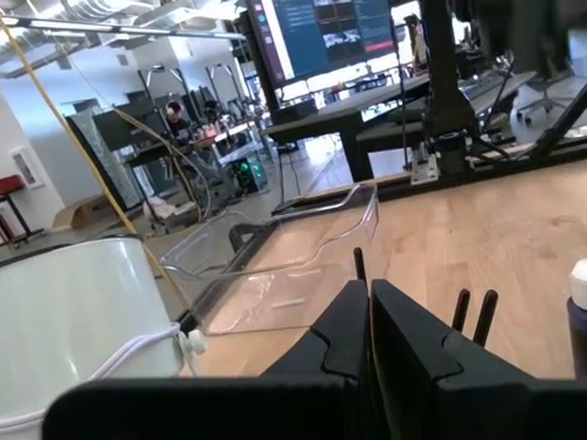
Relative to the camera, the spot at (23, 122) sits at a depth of 5.10 m.
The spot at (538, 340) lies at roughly 0.31 m from the camera.
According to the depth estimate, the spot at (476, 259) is 0.46 m from the camera.
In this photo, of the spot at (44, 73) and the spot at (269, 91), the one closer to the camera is the spot at (269, 91).
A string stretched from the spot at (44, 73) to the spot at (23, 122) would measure 0.73 m.
